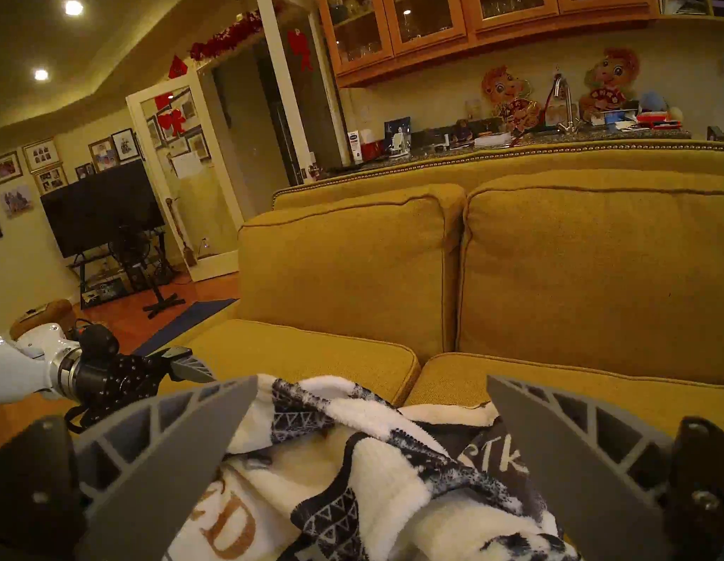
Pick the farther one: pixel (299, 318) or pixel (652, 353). Pixel (299, 318).
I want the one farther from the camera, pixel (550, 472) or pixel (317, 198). Pixel (317, 198).
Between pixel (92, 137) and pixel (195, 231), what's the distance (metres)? 2.135 m.
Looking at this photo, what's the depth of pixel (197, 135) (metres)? 3.351 m.
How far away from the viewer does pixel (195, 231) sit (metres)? 3.768 m.
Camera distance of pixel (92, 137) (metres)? 3.985 m.
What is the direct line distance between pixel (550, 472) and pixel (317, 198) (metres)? 0.993 m.
